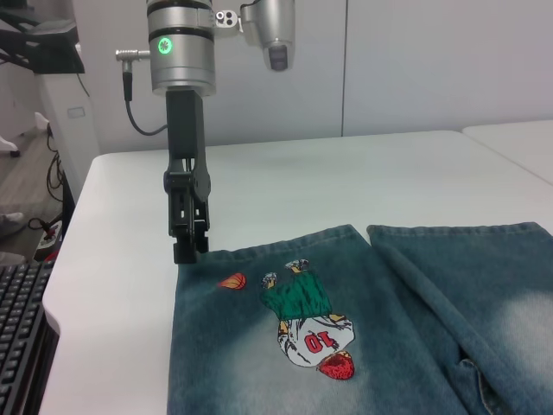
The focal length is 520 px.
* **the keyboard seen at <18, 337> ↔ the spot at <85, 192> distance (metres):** 0.196
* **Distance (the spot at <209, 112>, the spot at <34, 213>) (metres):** 1.629
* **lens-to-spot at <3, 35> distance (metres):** 1.393
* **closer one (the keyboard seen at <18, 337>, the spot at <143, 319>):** spot at <143, 319>
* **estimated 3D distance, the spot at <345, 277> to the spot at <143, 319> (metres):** 0.178
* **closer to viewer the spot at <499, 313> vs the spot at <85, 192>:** spot at <499, 313>
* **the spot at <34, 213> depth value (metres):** 2.151
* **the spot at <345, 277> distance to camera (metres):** 0.473
